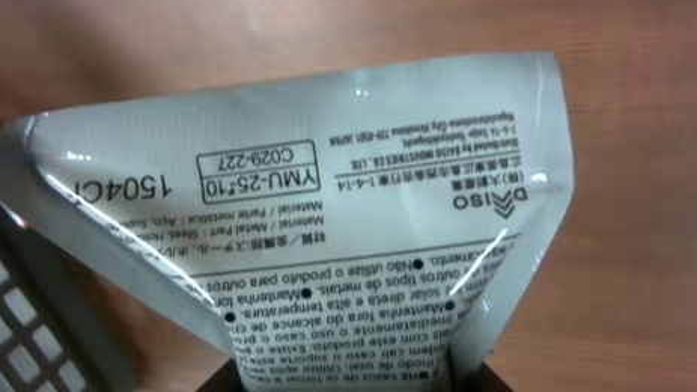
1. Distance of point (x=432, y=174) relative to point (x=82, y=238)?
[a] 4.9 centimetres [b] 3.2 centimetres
a
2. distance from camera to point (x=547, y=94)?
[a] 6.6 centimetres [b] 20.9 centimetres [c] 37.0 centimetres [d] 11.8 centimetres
a
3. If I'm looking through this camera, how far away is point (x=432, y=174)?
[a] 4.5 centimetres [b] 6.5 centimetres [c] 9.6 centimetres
b
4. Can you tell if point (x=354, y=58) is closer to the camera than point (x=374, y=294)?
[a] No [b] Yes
a
